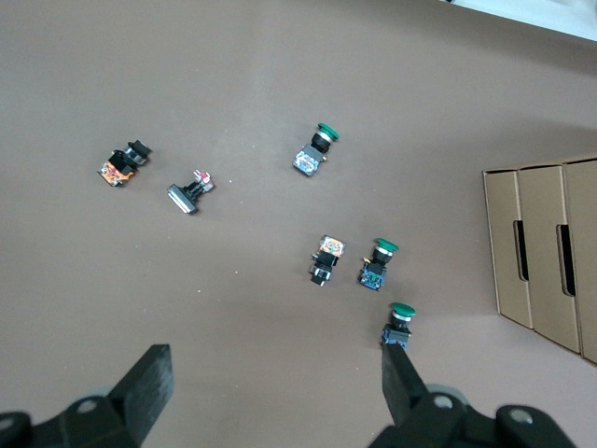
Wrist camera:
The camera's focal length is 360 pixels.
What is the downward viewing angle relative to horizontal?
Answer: About 86°
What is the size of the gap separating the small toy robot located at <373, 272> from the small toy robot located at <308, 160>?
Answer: About 14.4 cm
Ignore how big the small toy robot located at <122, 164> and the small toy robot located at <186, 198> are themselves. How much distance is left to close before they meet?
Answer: About 5.8 cm
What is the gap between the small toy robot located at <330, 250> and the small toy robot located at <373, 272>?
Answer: About 4.0 cm
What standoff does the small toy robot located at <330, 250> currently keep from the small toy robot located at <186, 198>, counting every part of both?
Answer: About 18.7 cm
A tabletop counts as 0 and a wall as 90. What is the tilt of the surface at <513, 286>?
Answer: About 89°
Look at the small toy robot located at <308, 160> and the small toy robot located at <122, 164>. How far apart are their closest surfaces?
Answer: About 22.3 cm
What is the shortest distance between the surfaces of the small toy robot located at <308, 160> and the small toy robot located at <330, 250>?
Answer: About 9.5 cm
